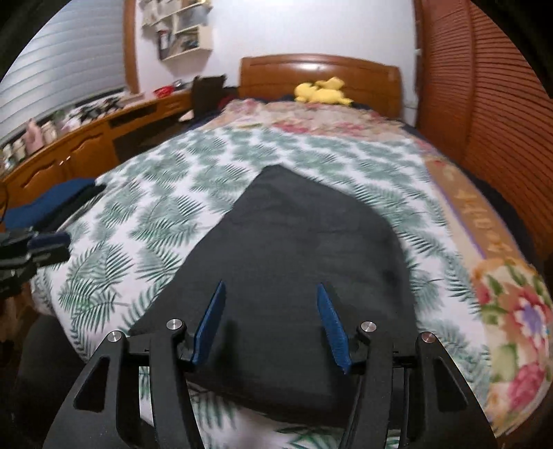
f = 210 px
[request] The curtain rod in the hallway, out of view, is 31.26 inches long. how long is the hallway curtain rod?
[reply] 31.26 inches
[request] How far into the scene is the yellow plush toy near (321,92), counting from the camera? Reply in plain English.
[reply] Close to 138.4 cm.
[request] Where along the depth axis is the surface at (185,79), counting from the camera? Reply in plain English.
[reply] The surface at (185,79) sits about 177.0 cm away.
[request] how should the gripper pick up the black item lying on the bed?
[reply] Pinch a loose edge or fold of the fabric and lift slowly so it doesn't drag the sheet along.
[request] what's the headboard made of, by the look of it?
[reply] wood
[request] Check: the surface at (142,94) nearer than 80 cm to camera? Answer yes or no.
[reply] No.
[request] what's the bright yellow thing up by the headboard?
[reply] a plush toy
